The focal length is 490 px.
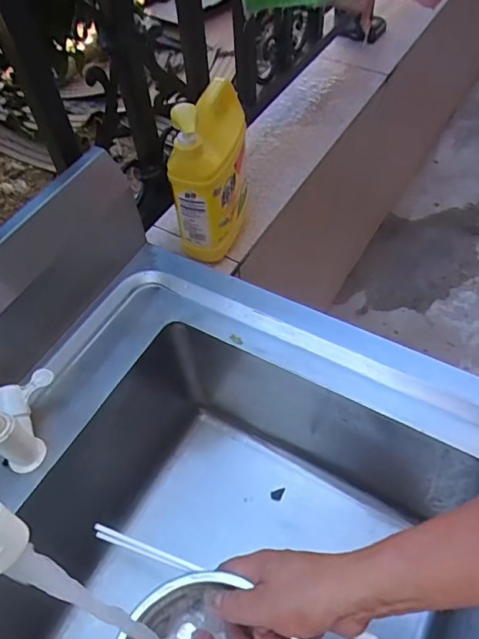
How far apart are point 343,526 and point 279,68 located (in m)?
0.769

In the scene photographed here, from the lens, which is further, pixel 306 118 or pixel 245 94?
pixel 306 118

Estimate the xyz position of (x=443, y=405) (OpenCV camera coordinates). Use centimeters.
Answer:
(19.6, 8.2, 47.2)

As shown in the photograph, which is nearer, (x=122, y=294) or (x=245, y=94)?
(x=122, y=294)

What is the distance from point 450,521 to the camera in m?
0.331

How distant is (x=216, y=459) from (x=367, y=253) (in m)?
1.033

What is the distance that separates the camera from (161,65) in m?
0.606

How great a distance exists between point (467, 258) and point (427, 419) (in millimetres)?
1300

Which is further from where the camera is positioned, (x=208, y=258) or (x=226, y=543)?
(x=208, y=258)

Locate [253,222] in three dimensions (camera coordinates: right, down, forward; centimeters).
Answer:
(2.3, -15.9, 81.0)

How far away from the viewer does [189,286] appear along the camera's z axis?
1.873 feet

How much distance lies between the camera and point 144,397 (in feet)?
2.371

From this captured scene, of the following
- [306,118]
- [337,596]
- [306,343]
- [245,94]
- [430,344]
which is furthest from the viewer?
[430,344]

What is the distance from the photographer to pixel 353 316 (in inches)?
59.50

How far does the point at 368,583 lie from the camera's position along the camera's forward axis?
343 millimetres

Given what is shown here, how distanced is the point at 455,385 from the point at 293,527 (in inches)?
12.17

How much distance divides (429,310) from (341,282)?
28.5 centimetres

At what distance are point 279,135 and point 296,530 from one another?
0.677 metres

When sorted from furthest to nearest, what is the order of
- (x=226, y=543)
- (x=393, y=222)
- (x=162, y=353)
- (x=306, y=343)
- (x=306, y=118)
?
1. (x=393, y=222)
2. (x=306, y=118)
3. (x=162, y=353)
4. (x=226, y=543)
5. (x=306, y=343)

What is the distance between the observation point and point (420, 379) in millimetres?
485

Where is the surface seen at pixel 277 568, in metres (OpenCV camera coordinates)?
(0.029, 0.192, 0.380)

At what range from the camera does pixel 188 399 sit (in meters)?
0.733

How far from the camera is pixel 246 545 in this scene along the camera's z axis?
0.651 metres
